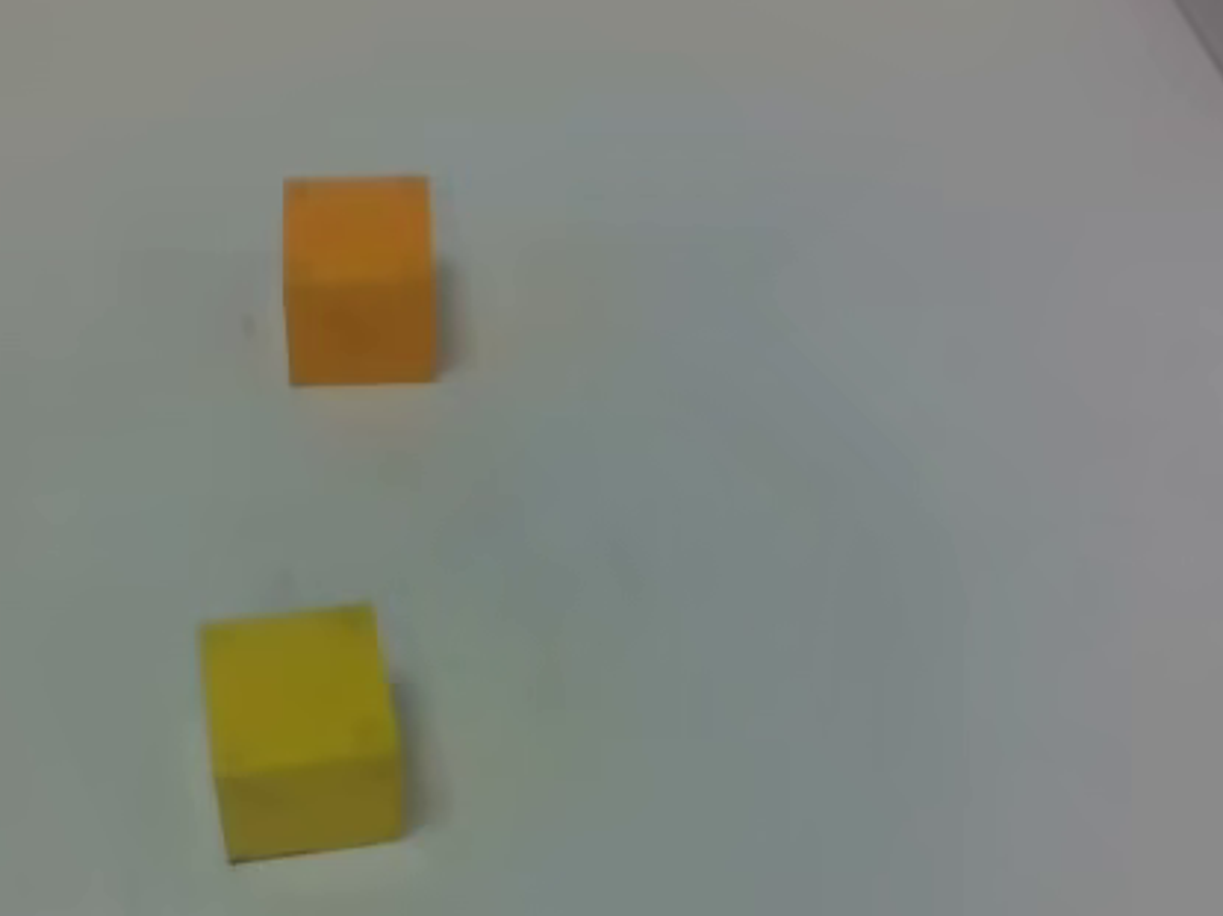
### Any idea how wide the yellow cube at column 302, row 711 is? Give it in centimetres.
4 cm wide.

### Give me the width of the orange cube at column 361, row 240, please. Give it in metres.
Around 0.04 m, I'd say.

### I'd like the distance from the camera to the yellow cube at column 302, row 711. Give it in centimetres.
Depth: 38 cm.

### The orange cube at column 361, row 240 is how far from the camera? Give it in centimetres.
48 cm, roughly.

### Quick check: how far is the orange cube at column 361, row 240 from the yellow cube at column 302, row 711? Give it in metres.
They're about 0.15 m apart.

